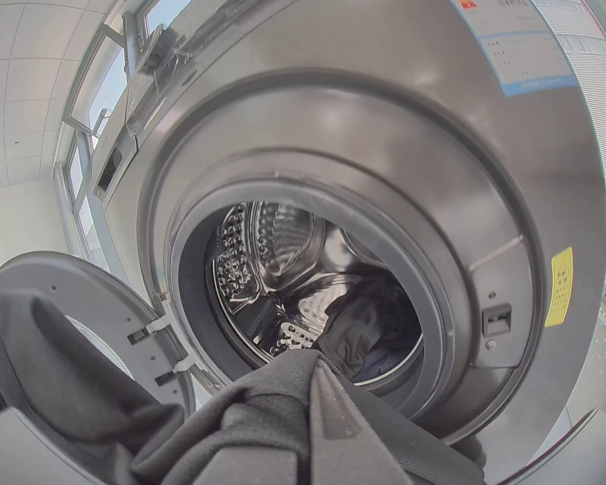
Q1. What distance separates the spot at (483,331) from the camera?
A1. 117 mm

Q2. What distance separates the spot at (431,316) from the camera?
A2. 128 mm

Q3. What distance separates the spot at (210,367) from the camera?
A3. 275 mm

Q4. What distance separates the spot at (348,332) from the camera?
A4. 305 mm

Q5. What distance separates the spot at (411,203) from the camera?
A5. 121 mm

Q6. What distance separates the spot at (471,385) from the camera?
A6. 127 mm

